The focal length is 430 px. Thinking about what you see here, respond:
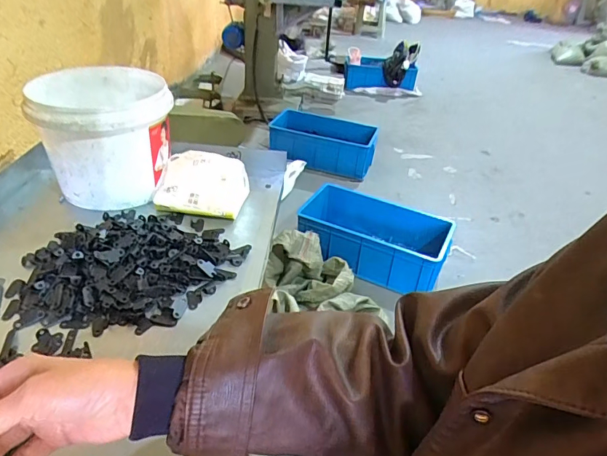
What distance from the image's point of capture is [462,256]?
1962 mm

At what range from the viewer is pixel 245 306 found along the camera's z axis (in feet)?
1.079

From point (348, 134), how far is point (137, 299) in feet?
7.358

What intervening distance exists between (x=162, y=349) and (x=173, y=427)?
0.175 metres

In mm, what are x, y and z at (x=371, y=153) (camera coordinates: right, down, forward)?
(384, -421, 2444)

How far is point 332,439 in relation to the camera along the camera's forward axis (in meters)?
0.308

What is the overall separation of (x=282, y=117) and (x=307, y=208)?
2.928ft

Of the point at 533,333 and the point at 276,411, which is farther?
the point at 276,411

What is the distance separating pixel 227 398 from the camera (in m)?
0.285

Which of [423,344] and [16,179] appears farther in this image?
[16,179]

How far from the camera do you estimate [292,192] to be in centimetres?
222.0

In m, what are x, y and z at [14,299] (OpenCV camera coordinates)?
(-0.318, 0.078, 0.477)

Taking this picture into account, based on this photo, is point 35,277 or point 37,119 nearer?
point 35,277

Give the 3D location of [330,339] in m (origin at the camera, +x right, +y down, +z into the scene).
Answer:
(0.020, 0.085, 0.330)

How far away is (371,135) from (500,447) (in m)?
2.457

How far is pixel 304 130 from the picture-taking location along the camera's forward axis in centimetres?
249.0

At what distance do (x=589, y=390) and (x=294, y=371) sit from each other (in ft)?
0.583

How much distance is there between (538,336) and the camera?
237 millimetres

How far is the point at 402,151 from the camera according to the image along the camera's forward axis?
2.845 metres

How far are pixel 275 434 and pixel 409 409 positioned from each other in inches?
3.74

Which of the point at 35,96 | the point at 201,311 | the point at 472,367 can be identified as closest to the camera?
the point at 472,367

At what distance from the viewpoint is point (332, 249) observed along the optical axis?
5.458 feet

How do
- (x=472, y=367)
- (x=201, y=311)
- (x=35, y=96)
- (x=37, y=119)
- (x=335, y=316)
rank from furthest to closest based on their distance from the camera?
1. (x=35, y=96)
2. (x=37, y=119)
3. (x=201, y=311)
4. (x=335, y=316)
5. (x=472, y=367)
